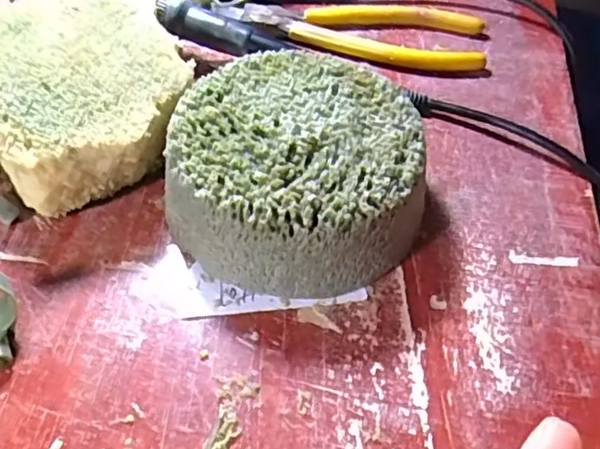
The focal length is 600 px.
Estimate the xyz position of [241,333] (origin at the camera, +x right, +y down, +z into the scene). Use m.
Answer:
(-0.022, 0.041, 0.229)

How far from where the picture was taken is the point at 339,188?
22.0cm

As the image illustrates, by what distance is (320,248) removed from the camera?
8.62 inches

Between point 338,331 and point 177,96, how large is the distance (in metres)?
0.118

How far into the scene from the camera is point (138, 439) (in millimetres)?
202

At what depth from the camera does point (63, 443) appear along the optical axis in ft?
0.660

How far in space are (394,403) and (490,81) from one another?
0.199 m

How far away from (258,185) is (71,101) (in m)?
0.090

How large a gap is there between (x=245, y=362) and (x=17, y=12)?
0.195m

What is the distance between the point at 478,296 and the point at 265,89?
12.1cm

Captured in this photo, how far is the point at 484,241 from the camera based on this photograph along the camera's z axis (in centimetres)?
25.9

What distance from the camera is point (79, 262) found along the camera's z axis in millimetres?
246

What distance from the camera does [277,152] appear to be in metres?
0.225

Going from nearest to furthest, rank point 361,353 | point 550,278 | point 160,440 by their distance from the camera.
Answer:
point 160,440, point 361,353, point 550,278

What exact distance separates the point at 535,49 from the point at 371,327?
21.4cm

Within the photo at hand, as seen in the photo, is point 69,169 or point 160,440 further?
point 69,169

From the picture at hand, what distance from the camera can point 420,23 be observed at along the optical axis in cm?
35.7

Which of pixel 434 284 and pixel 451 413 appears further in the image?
pixel 434 284

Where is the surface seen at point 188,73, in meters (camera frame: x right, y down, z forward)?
(-0.048, -0.065, 0.258)

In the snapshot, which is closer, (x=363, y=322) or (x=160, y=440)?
(x=160, y=440)

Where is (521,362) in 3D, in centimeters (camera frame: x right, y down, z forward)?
(8.3, 5.1, 22.4)

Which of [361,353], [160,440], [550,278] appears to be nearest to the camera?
[160,440]

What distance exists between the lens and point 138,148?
0.781ft
